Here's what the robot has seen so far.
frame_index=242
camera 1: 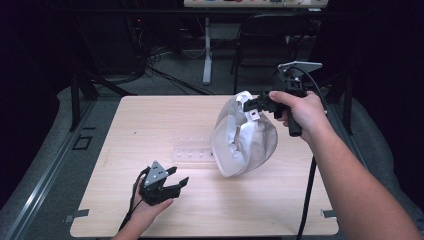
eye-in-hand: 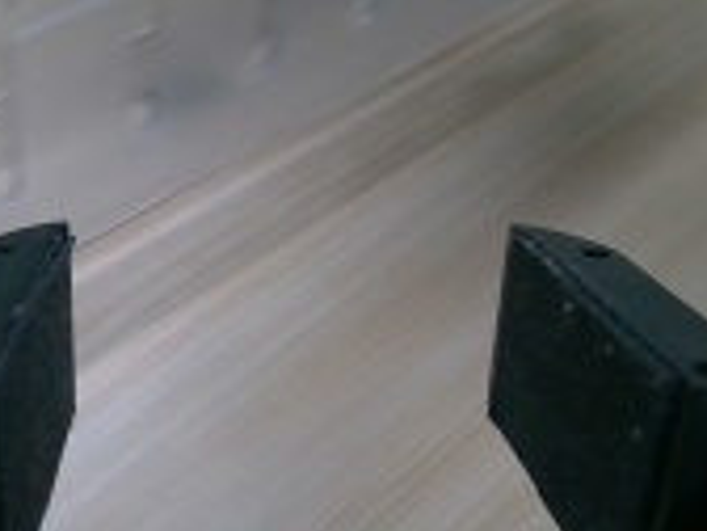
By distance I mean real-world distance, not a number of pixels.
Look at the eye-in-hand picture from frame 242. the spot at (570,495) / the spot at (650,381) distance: 0.020 m
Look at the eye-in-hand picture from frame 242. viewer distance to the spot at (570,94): 0.299 m
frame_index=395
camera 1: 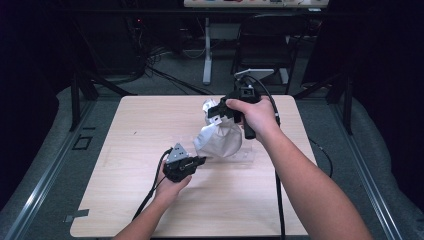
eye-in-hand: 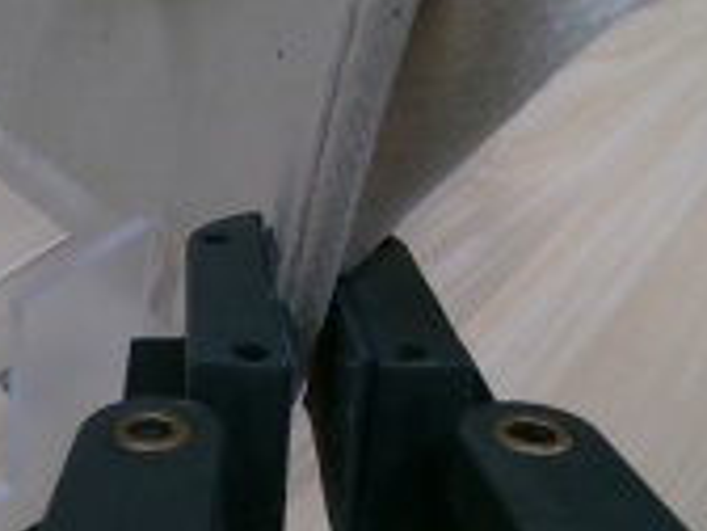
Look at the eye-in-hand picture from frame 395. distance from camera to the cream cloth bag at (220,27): 0.139 m
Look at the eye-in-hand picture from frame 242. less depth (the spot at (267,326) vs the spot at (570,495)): the spot at (570,495)
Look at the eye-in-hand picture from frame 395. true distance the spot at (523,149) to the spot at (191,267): 0.230 m
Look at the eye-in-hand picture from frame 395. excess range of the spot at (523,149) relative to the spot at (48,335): 0.175 m
